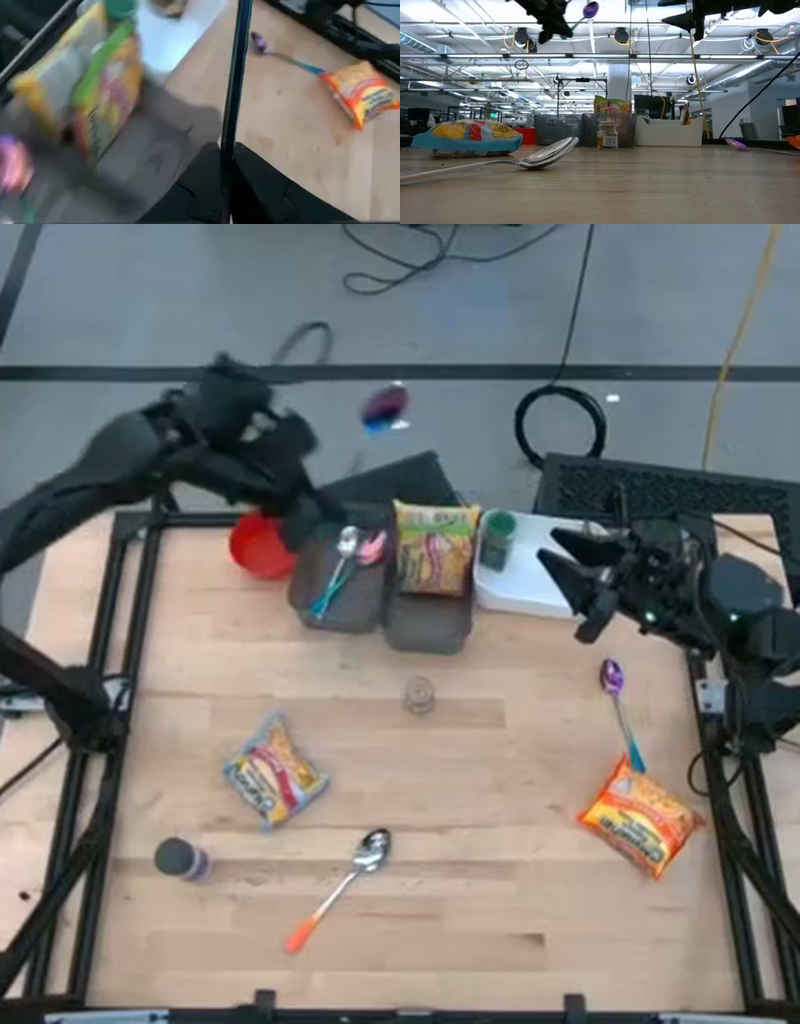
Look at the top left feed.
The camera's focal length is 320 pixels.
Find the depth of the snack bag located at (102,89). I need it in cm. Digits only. 30.5
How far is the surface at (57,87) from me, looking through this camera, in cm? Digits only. 29.9
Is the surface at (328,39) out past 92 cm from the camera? No.
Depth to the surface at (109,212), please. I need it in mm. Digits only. 373
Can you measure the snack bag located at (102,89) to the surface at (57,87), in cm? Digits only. 4.2
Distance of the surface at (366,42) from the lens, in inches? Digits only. 26.2
